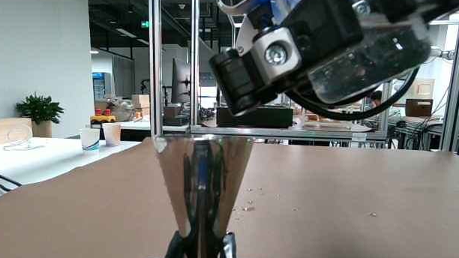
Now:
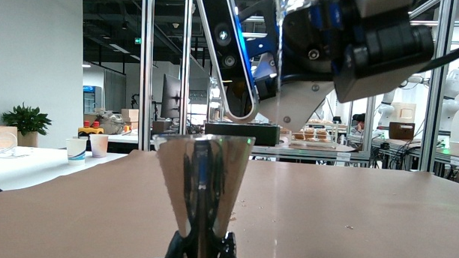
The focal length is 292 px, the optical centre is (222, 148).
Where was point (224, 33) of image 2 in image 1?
moved
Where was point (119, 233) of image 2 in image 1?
[139, 227]
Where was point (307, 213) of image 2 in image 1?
[328, 200]
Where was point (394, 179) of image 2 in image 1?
[415, 160]
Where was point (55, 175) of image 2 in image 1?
[71, 166]
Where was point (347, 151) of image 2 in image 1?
[363, 131]
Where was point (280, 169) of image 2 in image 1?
[293, 153]
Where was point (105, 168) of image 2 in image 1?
[119, 157]
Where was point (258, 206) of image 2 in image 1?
[276, 194]
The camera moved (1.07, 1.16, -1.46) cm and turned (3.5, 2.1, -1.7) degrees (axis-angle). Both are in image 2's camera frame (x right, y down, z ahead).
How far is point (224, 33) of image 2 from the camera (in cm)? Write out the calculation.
In image 1: it moved, so can't triangulate
Depth by eye ≈ 19.9 cm
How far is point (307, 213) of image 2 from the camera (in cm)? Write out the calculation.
In image 1: (328, 200)
Lens distortion: small
With the camera's turn undone = (328, 200) rotated by (-3.5, -2.1, 1.7) degrees = (315, 221)
Disparity in x = 315 - 307 = 8 px, too small to triangulate
Depth by eye ≈ 57.5 cm
